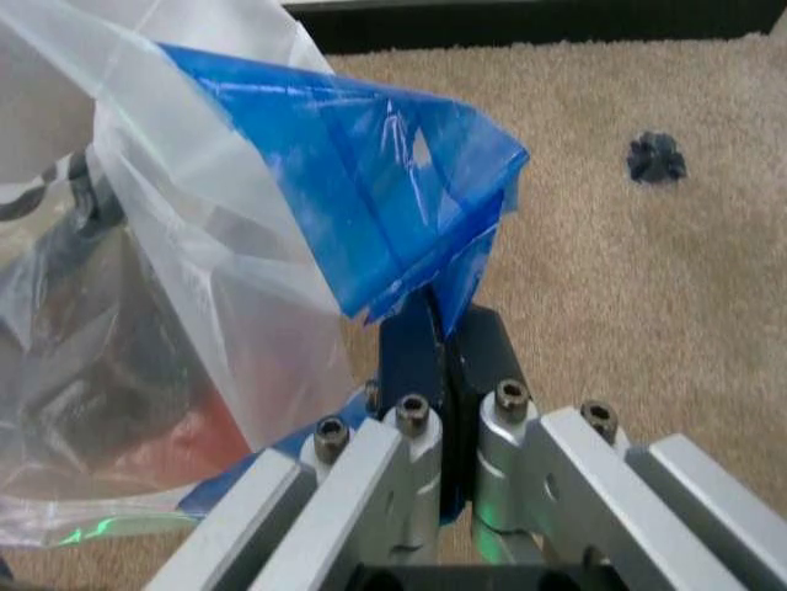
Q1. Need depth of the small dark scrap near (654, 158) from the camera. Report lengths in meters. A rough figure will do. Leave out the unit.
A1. 0.42

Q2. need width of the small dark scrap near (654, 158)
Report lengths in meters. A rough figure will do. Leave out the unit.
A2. 0.06

